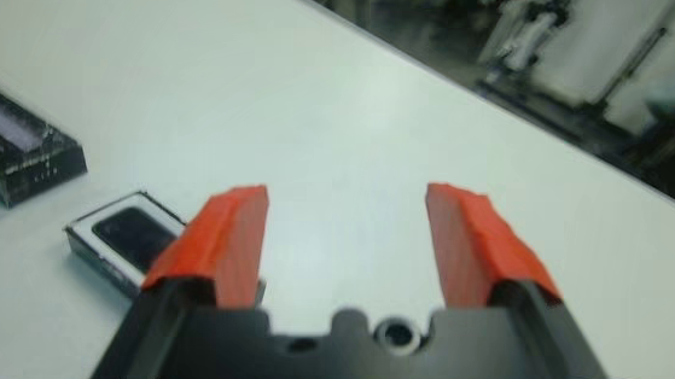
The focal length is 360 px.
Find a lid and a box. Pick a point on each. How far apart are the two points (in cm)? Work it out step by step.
Lid: pixel (12, 149), depth ≈ 21.2 cm
Box: pixel (88, 243), depth ≈ 19.1 cm
Offset in the image plane ≈ 8.3 cm
Depth offset = 21.2 - 19.1 = 2.1 cm
Distance = √(offset in the image plane² + depth offset²) = √(8.3² + 2.1²) = 8.6 cm
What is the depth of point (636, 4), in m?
2.428
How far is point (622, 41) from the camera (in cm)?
255.5
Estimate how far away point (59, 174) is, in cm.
23.0
